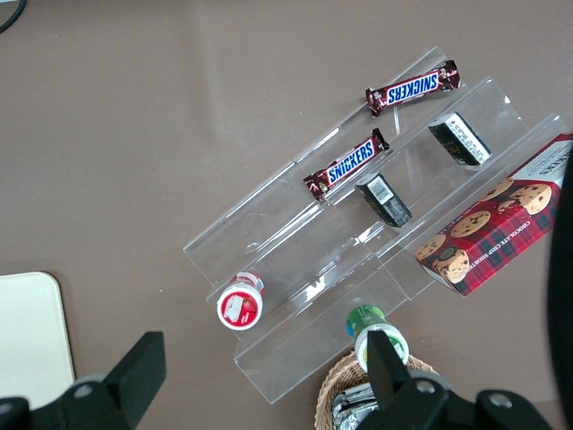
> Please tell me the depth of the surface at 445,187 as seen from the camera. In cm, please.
58.1
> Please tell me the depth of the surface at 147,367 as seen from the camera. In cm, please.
12.3
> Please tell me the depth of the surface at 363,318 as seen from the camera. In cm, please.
43.0
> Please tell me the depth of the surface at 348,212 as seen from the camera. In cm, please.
59.5
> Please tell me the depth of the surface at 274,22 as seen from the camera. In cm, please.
56.4
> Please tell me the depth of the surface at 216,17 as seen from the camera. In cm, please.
56.2
